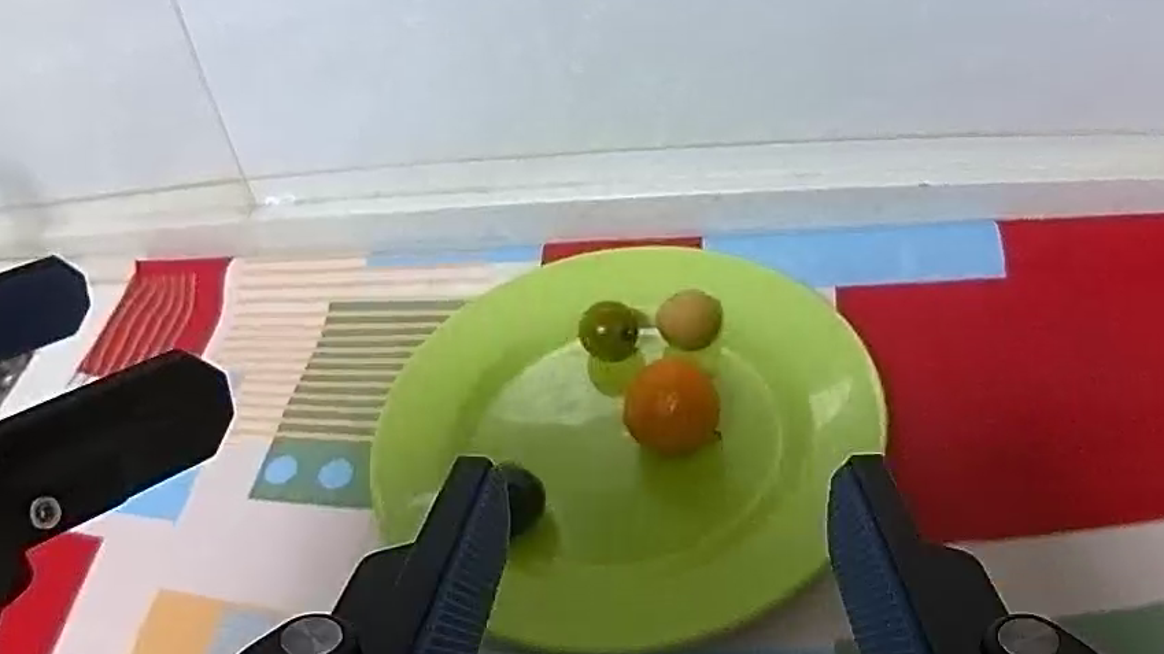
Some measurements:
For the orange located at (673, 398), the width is 0.039 m.
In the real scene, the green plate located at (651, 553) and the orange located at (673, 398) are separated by 0.063 m, point to point.
